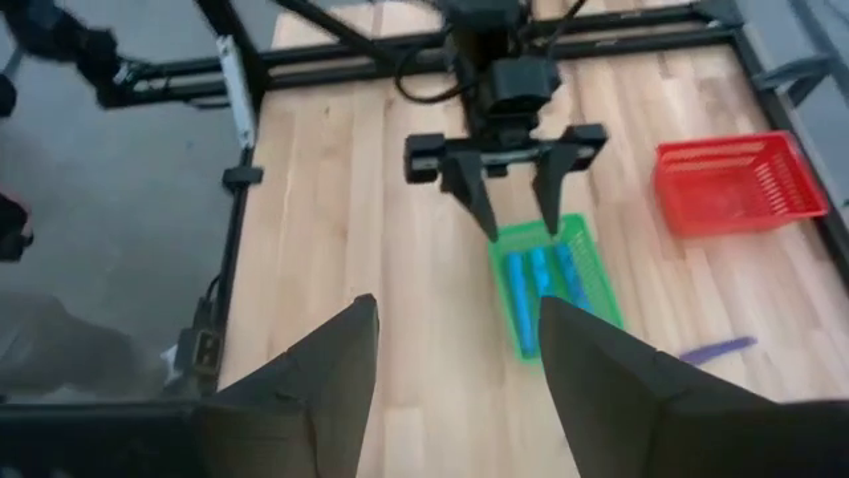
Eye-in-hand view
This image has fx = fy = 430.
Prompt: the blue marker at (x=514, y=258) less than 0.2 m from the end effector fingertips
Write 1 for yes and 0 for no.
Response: 0

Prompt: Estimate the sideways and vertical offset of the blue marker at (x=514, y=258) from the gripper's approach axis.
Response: right by 0.101 m and down by 0.144 m

